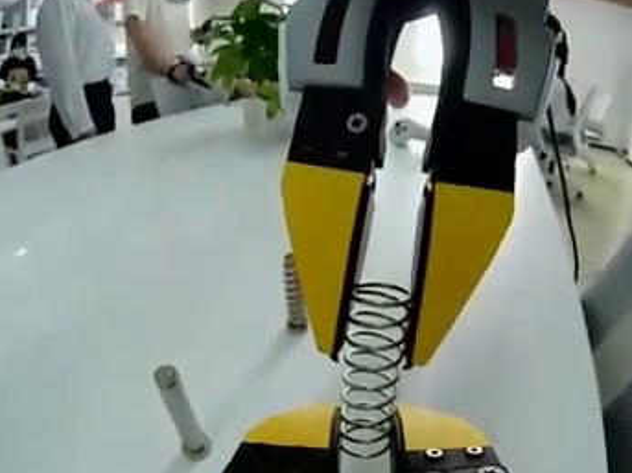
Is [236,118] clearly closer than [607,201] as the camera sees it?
Yes

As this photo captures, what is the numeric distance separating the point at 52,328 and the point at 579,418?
0.38m

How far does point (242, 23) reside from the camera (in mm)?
712

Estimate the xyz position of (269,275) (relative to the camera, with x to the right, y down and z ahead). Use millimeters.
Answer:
(-40, 33, 334)

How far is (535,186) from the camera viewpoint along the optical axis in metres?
0.54

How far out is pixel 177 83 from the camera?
1284 millimetres

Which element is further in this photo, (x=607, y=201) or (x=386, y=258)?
(x=607, y=201)

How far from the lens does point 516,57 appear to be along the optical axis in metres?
0.09

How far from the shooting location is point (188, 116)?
1.24 m

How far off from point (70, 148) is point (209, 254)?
0.85 metres

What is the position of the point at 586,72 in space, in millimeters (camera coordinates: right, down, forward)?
(3265, -2053, 3638)

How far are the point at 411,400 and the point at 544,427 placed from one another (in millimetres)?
80

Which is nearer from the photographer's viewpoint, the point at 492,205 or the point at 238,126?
the point at 492,205

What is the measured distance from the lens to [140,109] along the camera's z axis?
4.358ft

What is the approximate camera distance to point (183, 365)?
0.24 meters

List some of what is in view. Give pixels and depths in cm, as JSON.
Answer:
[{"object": "bare metal pin", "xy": [183, 413], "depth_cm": 15.9}]

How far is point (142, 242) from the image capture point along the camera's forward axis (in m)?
0.40

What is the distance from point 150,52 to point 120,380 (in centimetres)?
133.1
